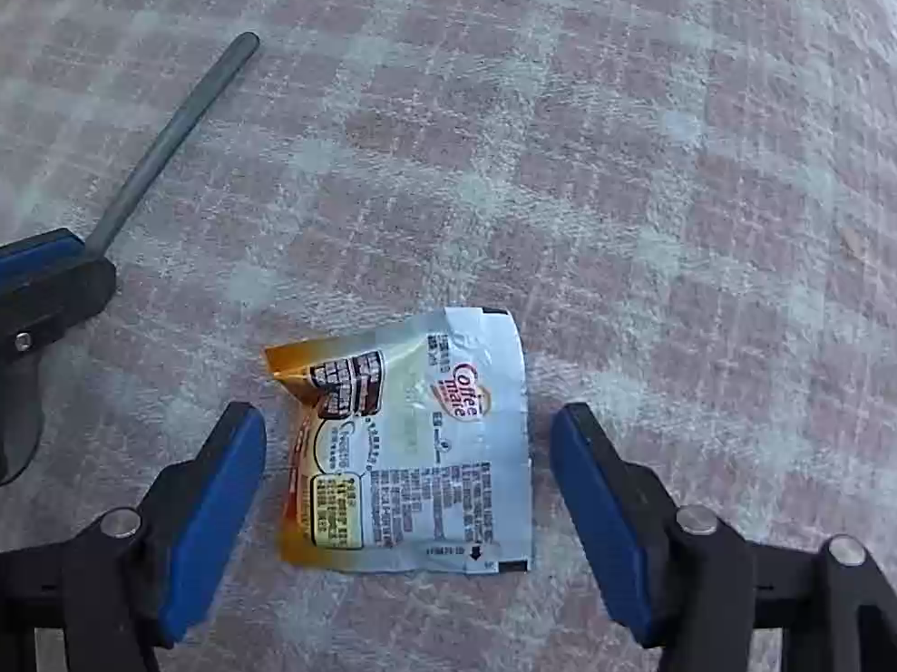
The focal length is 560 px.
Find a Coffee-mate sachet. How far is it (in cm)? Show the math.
Pixel: (414, 443)
Opposite edges: (291, 451), (528, 438)
Span in pixels = √((528 − 291)² + (451 − 438)²) = 237 px
Physical span ≈ 5.4 cm
Distance from the camera = focal length × physical span / span in pixels = 560 × 5.4 / 237 = 12.8 cm
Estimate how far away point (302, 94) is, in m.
0.159
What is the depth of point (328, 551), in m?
0.115
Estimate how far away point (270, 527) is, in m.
0.123
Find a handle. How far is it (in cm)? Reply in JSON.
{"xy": [188, 125], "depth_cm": 15.7}
